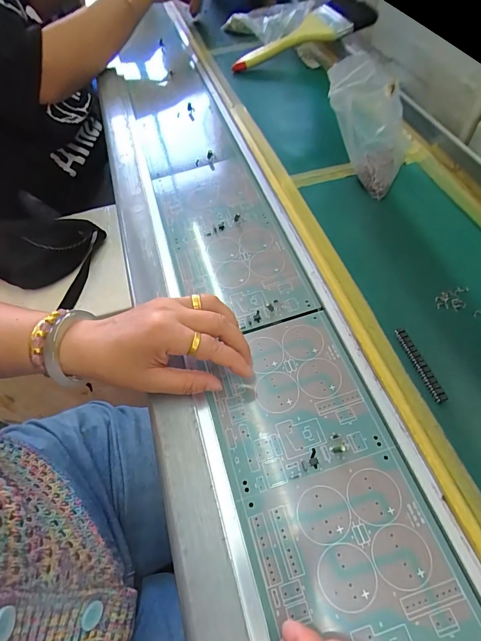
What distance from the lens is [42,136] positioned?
0.804 metres

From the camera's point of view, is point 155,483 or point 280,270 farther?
point 155,483

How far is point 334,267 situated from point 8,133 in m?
0.830

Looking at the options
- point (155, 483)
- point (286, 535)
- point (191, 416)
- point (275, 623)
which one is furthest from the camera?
point (155, 483)

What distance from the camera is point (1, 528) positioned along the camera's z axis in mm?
226

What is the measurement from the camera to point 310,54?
0.577 metres

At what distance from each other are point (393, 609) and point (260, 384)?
16.6 centimetres

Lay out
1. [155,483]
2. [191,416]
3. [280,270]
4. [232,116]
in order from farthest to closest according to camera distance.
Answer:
[232,116] > [155,483] > [280,270] > [191,416]

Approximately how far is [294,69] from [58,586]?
27.86 inches

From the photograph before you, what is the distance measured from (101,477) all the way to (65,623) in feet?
0.543

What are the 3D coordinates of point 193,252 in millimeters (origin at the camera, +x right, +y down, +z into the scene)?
(-50, -74, 396)

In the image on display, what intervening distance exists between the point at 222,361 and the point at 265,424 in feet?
0.206

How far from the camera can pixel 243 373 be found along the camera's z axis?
28.1 cm

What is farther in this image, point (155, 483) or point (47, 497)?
point (155, 483)

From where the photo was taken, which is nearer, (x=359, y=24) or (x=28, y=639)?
(x=28, y=639)

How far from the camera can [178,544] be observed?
0.241 m

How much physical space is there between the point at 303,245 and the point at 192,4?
2.155 feet

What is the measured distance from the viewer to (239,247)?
0.392 metres

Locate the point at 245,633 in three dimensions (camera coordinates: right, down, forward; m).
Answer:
(0.003, 0.183, 0.213)

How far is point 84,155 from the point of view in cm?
84.9

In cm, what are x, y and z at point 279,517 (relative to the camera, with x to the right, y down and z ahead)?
(2.7, 13.6, 25.2)

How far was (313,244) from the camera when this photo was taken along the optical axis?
37.0 cm

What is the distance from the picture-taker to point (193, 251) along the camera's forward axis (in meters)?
0.397
